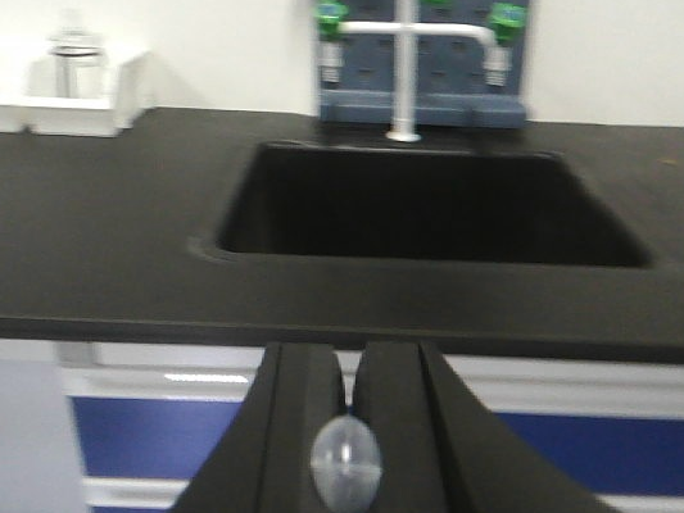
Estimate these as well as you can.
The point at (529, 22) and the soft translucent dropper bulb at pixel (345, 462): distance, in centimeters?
The direct distance between the point at (529, 22) and the soft translucent dropper bulb at pixel (345, 462) works out to 118.9 cm.
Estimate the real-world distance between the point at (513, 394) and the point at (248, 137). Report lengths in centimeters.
The point at (513, 394) and the point at (248, 137) are 66.8 cm apart.
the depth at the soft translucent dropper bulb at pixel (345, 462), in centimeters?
As far as I can tell, the soft translucent dropper bulb at pixel (345, 462) is 9.0 cm from the camera.
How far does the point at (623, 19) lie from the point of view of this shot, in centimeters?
As far as I can tell, the point at (623, 19) is 113.7 cm from the camera.
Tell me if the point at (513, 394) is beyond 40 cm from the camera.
Yep.
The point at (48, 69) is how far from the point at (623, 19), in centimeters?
The straight-line distance between the point at (623, 19) and the point at (48, 69) is 102.5 cm.
